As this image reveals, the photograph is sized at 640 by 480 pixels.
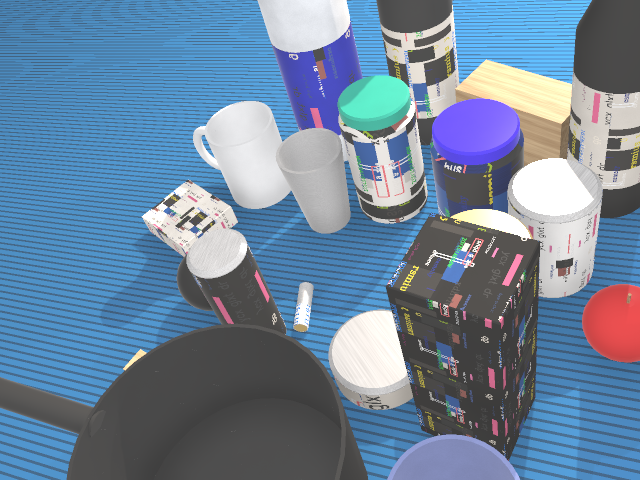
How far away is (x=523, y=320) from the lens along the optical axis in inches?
16.47

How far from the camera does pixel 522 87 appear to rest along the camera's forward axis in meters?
0.686

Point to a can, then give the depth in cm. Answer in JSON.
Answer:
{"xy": [233, 280], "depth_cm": 54.2}

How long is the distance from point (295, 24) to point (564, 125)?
0.924 ft

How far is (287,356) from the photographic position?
521mm

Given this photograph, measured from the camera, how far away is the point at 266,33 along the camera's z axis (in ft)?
3.354

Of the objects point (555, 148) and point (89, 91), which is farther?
point (89, 91)

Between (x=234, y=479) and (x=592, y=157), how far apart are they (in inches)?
16.65

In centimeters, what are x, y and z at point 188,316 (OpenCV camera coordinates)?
(-13.6, 7.9, 68.4)

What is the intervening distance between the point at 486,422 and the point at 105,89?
0.798m

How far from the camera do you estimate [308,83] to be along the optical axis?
0.706 metres

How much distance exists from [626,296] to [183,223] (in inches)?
17.87

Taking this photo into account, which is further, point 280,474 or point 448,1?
point 448,1

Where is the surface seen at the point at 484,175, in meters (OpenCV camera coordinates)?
(0.141, -0.055, 0.565)

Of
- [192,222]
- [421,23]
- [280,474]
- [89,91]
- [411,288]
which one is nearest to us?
[411,288]

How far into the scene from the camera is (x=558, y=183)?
1.782 ft

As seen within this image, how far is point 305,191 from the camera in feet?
2.167

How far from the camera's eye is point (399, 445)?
0.543 metres
